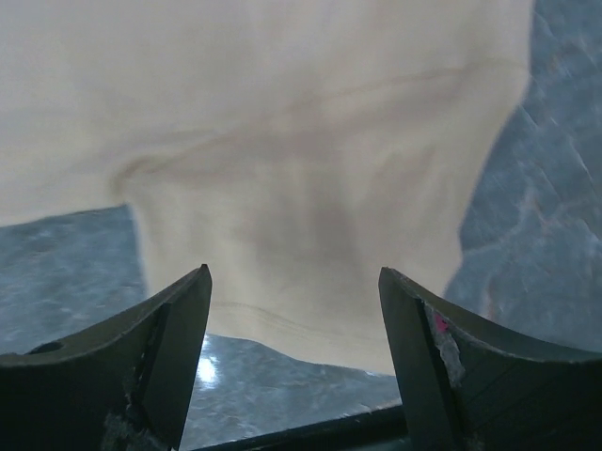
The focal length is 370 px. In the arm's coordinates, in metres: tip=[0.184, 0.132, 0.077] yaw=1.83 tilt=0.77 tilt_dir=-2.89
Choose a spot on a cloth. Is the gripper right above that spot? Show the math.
Cloth: pixel (295, 146)
Going straight down, the gripper lands at: (294, 251)
Gap right in the picture ~ 0.002 m
Gap up in the picture ~ 0.061 m
Picture right, in the arm's axes = (cos(yaw), sin(yaw)) = (cos(1.83), sin(1.83)) = (-0.256, 0.967)
Picture up, in the arm's axes = (-sin(yaw), cos(yaw)) = (-0.967, -0.256)
Move = gap right * picture right + gap up * picture up = 0.002 * (-0.256, 0.967) + 0.061 * (-0.967, -0.256) = (-0.059, -0.014) m
Target = tip + move = (0.184, 0.132) + (-0.059, -0.014) = (0.125, 0.118) m
Distance to move = sqrt((-0.059)**2 + (-0.014)**2) = 0.061 m
Lined up (within 0.02 m)? 0.061 >= 0.02, so no
